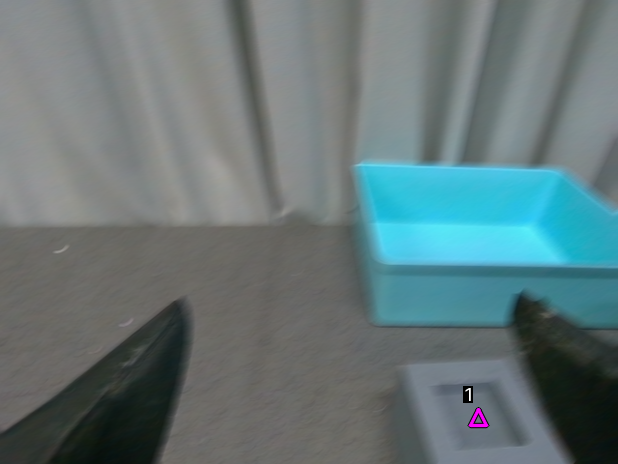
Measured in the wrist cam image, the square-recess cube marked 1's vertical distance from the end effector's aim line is nineteen centimetres down.
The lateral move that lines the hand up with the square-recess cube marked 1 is twelve centimetres to the right.
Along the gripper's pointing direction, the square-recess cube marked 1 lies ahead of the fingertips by ten centimetres.
